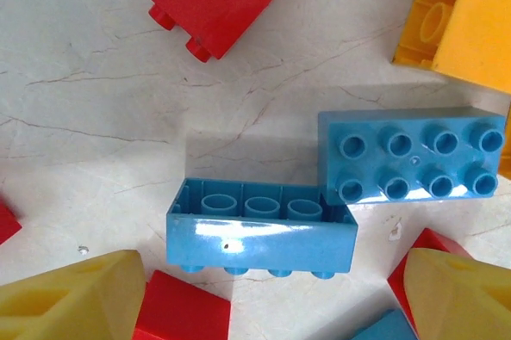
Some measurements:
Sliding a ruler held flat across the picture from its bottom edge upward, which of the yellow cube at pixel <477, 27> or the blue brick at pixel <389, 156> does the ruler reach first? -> the blue brick
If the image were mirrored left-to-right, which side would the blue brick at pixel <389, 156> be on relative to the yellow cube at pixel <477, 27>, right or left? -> right
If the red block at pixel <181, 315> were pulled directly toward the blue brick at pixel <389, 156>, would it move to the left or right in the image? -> right
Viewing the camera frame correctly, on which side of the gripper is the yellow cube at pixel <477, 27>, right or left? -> right
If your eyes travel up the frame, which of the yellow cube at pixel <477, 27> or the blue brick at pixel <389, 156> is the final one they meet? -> the yellow cube
